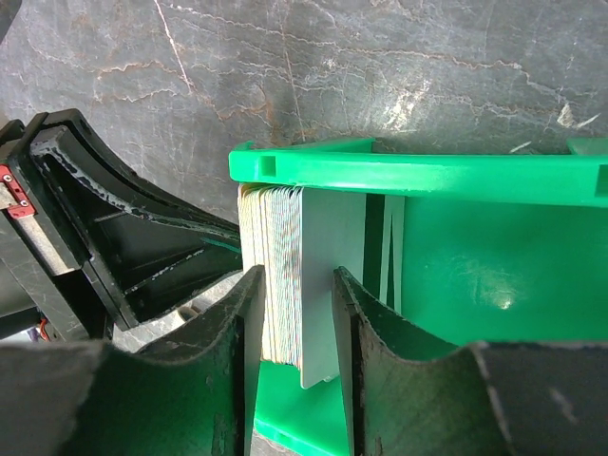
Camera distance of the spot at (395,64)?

6.5 inches

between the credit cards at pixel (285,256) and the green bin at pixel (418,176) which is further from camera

The credit cards

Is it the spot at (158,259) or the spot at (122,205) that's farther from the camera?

The spot at (158,259)

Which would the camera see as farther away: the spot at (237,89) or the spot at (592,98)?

The spot at (237,89)

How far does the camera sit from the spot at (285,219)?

5.9 inches

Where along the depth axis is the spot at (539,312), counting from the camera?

6.2 inches

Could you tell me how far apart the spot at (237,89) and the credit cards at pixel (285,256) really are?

4.6 inches

